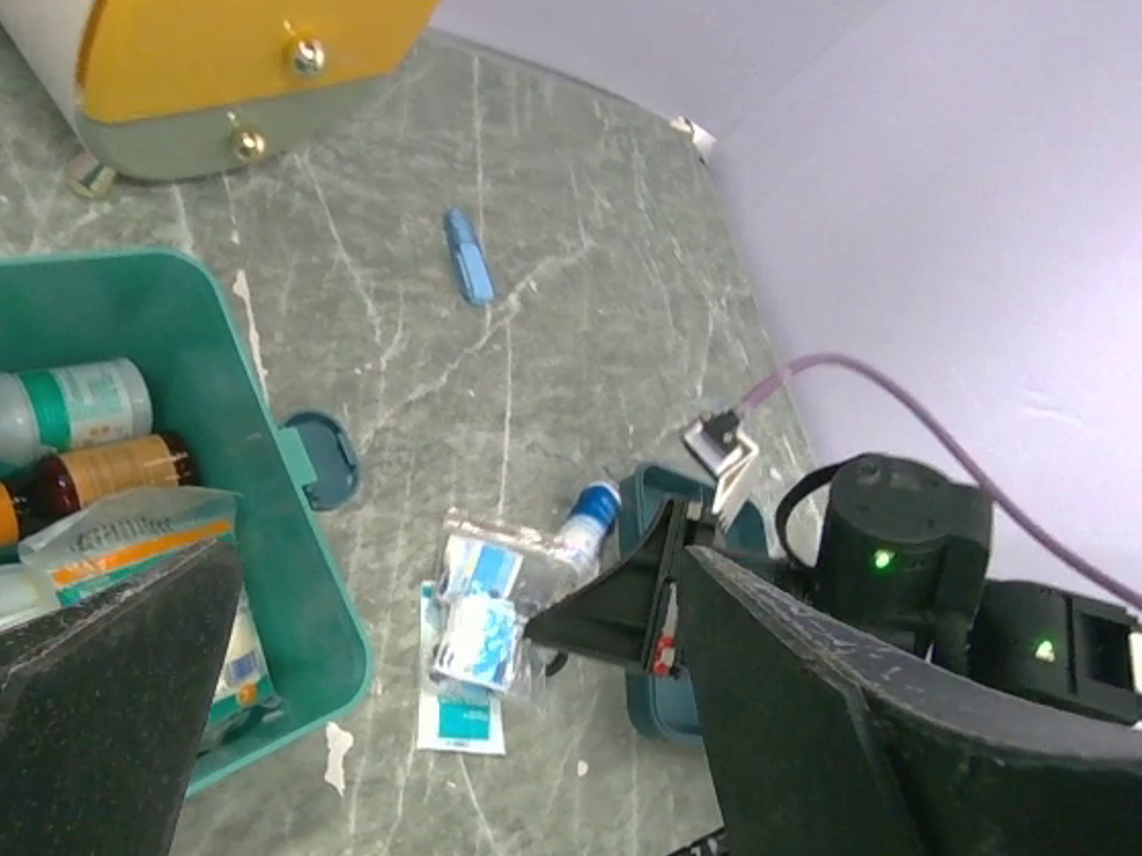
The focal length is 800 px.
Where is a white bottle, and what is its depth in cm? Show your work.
Location: (23, 417)
Endpoints: (21, 373), (37, 455)
Size in the image = √((37 - 21)² + (455 - 373)²) = 84 px
True size ≈ 3.9 cm
Depth = focal length · true size / size in the image = 800 · 3.9 / 84 = 37.1 cm
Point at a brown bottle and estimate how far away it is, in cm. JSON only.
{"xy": [13, 509], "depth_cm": 35.5}
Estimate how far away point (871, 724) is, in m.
0.075
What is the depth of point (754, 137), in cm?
96.3
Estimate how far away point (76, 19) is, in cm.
34.2
